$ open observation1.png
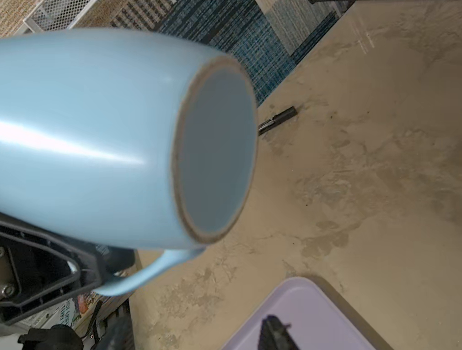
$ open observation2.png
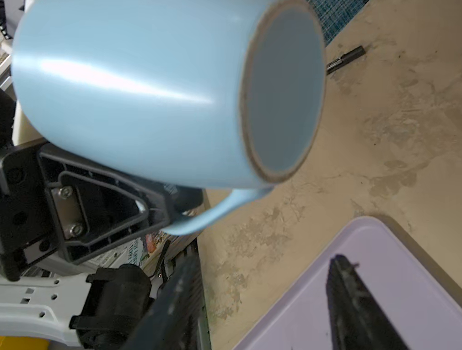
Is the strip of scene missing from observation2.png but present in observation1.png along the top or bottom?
top
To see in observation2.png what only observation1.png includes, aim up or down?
up
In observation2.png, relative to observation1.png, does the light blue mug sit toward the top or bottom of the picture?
top
